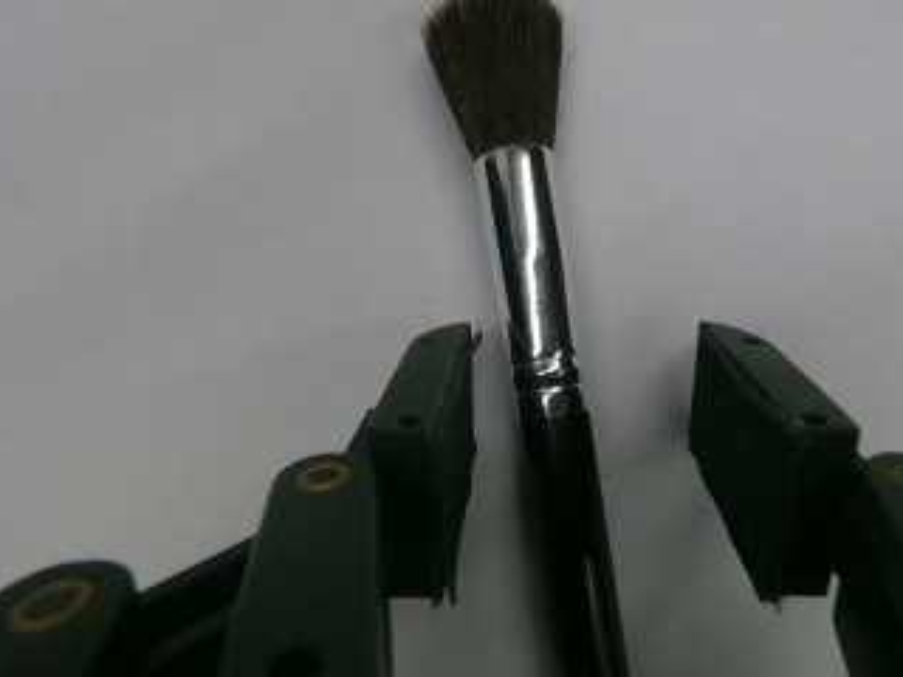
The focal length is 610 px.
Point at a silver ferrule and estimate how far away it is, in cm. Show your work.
Position in the image: (514, 170)
Opposite edges: (511, 147), (547, 415)
Apparent span = sqrt((547 - 511)**2 + (415 - 147)**2) = 270 px
True span ~ 4.6 cm
Depth = focal length * true span / apparent span = 610 * 4.6 / 270 = 10.4 cm
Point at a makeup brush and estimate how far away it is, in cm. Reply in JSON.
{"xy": [495, 38], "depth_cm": 10.6}
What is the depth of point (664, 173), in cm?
11.7
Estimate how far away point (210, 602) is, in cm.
6.3
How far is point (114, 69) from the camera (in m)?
0.12
